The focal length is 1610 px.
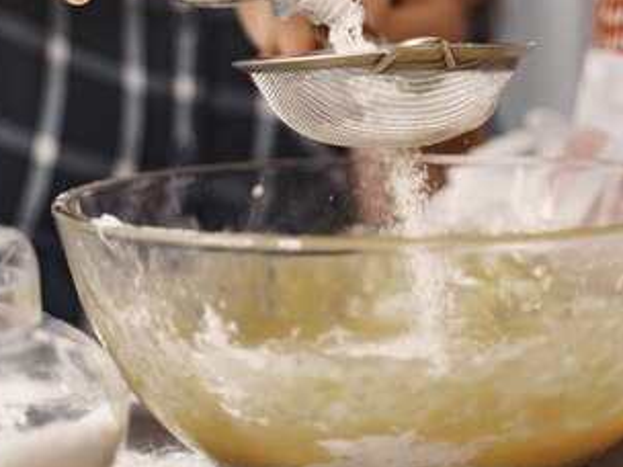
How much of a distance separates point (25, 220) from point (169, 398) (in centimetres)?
81

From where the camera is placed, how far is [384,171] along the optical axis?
79 centimetres

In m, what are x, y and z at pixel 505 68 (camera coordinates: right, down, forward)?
(0.09, -0.08, 0.74)

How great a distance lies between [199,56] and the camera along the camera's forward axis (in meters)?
1.46

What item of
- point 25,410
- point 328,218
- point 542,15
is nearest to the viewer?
point 25,410

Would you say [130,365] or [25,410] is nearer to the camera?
[25,410]

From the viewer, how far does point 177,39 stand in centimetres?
145

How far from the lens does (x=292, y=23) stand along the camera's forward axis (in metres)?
0.92

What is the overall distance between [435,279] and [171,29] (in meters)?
0.87

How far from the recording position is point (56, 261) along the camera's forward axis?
4.75 ft

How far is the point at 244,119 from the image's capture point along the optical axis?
1.48 metres

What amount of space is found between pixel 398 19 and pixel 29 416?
54cm

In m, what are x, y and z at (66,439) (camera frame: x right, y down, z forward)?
(-0.08, 0.07, 0.56)

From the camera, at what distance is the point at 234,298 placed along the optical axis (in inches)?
24.7

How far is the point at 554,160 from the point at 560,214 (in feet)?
0.12

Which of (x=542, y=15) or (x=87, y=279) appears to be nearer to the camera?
(x=87, y=279)

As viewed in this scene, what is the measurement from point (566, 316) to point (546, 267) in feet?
0.08

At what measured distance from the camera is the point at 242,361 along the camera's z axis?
2.07 feet

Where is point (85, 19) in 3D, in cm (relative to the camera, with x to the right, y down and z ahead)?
(-20, -19, 144)

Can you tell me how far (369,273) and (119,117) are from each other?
866 millimetres

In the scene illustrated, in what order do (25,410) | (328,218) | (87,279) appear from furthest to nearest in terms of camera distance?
(328,218) > (87,279) > (25,410)

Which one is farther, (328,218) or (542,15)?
(542,15)

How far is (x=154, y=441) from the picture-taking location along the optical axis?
2.49ft
